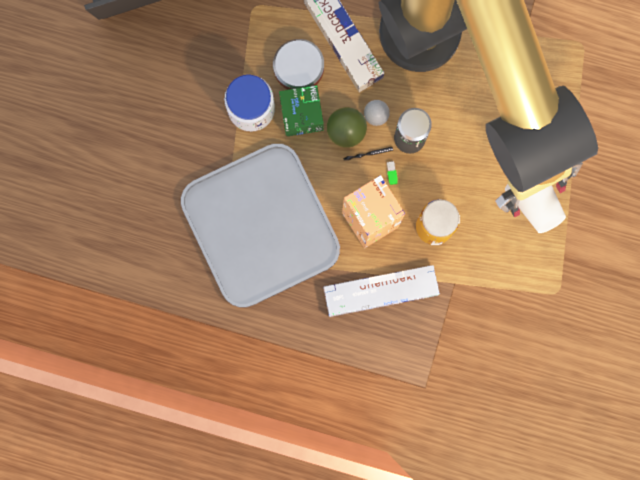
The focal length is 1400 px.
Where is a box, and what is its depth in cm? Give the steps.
Position in the image: (301, 110)
Edges: (298, 88), (305, 133)
Size in pixels = √((305 - 298)² + (133 - 88)²) = 46 px
True size ≈ 7.6 cm
Distance from the camera = focal length · true size / size in pixels = 1400 · 7.6 / 46 = 231.3 cm
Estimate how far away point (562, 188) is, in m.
2.098
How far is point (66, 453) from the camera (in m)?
3.036
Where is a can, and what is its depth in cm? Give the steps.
Position in the image: (412, 130)
Edges: (397, 124), (426, 136)
Size in pixels = √((426 - 397)² + (136 - 124)²) = 31 px
True size ≈ 4.9 cm
Distance from the camera = focal length · true size / size in pixels = 1400 · 4.9 / 31 = 221.3 cm
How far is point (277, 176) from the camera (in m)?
2.335
